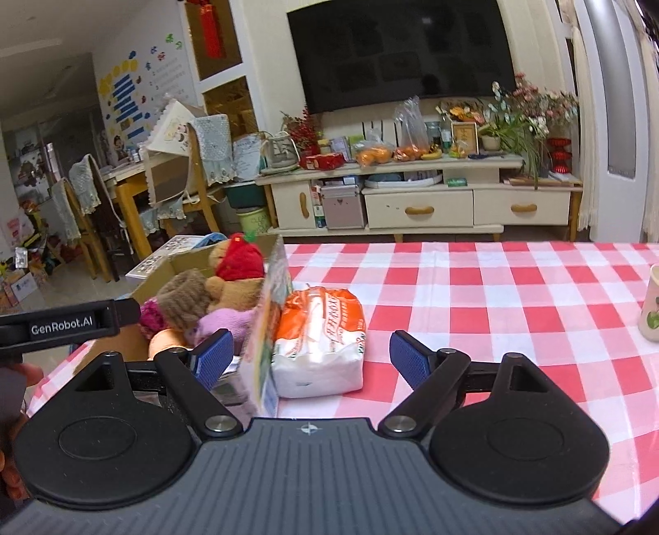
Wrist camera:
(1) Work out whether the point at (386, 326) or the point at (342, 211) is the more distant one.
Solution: The point at (342, 211).
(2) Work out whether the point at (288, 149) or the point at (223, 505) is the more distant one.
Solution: The point at (288, 149).
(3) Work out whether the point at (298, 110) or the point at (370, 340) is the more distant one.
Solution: The point at (298, 110).
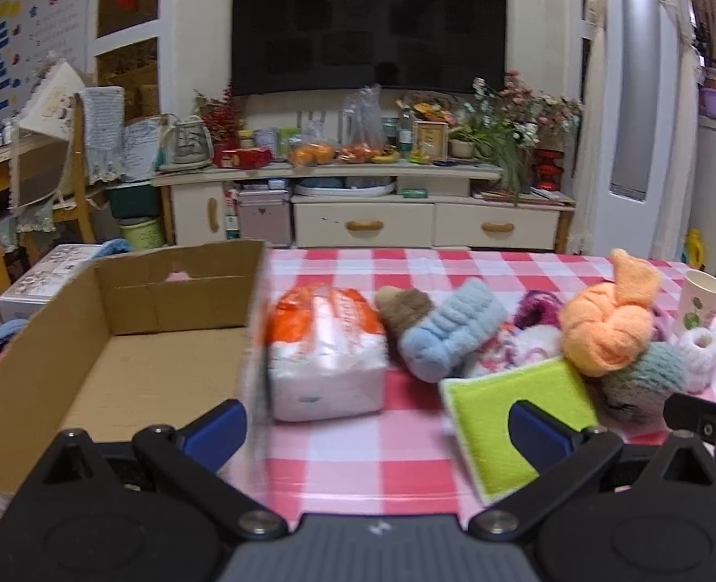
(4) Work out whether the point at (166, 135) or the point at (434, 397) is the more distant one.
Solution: The point at (166, 135).
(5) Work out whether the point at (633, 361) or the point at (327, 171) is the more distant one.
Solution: The point at (327, 171).
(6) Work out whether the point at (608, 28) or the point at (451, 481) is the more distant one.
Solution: The point at (608, 28).
